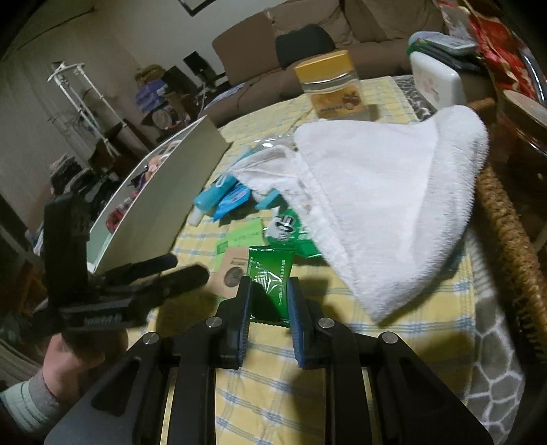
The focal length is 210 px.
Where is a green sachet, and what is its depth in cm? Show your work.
Position in the image: (268, 268)
Edges: (266, 323), (271, 246)
Apparent size = √((271 − 266)² + (323 − 246)²) = 77 px
Real size ≈ 5.1 cm
Distance from the camera = focal length × real size ÷ apparent size = 210 × 5.1 ÷ 77 = 13.9 cm
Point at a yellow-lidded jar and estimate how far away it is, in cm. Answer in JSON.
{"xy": [329, 79], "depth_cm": 24.4}
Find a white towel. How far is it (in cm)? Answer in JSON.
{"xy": [382, 196], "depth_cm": 14.8}
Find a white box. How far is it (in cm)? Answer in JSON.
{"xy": [147, 232], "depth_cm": 29.4}
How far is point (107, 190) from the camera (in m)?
1.021
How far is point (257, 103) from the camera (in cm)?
98.6
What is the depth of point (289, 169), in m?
0.249
